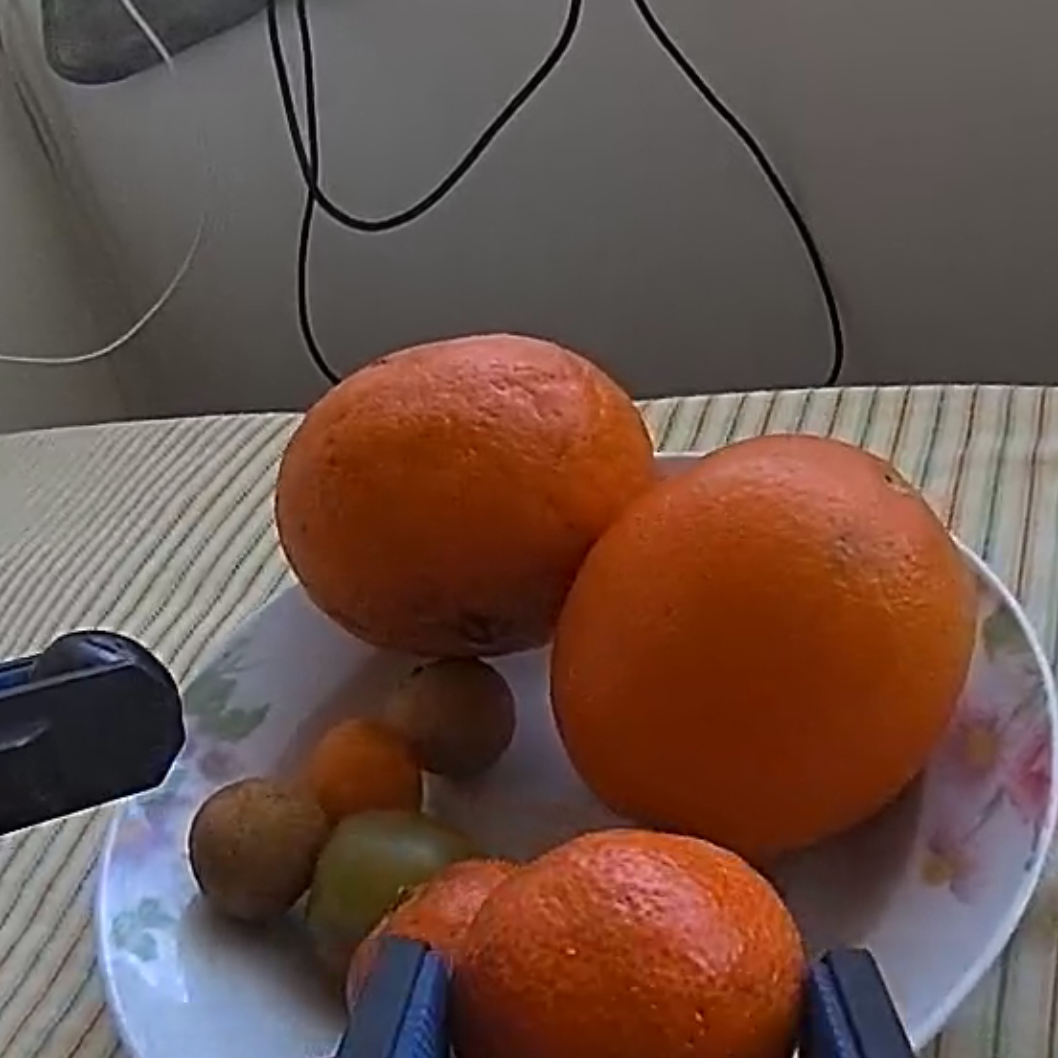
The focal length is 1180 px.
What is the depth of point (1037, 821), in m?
0.165
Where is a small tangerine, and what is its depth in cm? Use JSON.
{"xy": [629, 991], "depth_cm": 10.7}
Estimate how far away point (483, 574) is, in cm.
20.0
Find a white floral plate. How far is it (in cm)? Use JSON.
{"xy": [1009, 696], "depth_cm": 18.8}
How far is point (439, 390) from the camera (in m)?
0.195
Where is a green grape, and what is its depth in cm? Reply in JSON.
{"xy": [386, 857], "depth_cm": 19.2}
